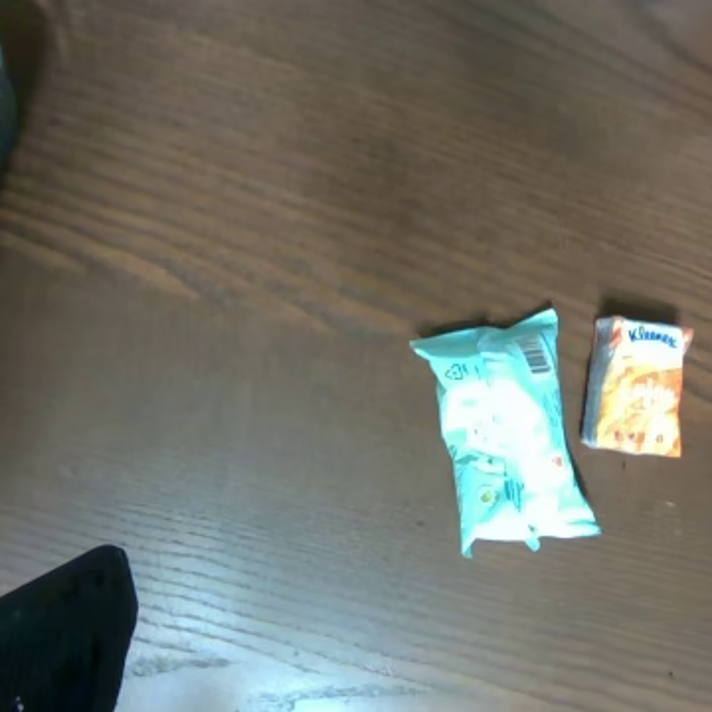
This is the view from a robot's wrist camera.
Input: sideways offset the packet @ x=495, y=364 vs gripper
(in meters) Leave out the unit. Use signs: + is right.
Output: 0.031
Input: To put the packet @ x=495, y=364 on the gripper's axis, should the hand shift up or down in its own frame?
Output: down
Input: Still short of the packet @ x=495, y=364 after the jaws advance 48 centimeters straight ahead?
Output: No
